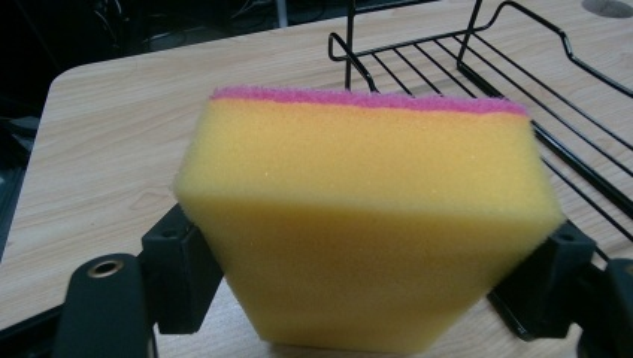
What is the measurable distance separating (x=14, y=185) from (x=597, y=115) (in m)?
1.361

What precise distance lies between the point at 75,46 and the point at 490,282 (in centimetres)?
133.5

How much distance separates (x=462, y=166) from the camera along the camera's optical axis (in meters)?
0.051

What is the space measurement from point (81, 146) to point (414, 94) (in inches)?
9.85

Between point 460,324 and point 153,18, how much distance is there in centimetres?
192.6

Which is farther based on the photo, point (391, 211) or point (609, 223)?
point (609, 223)

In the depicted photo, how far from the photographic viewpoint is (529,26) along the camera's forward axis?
0.326 m

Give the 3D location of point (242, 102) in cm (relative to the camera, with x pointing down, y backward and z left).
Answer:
(-1.4, -6.0, 1.4)

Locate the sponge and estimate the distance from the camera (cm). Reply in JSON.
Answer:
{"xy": [366, 224], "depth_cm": 5.2}

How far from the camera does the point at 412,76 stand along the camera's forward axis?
0.274 m

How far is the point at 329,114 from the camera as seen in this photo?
0.190 ft

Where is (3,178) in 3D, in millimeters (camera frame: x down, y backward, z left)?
(-4, -988, 960)

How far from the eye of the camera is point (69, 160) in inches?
8.62

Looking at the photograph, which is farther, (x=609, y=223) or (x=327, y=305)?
(x=609, y=223)

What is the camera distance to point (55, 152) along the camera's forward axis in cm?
22.4

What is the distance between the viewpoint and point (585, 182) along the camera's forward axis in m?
0.202

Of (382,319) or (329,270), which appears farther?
(382,319)

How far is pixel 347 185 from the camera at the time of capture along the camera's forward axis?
50 mm
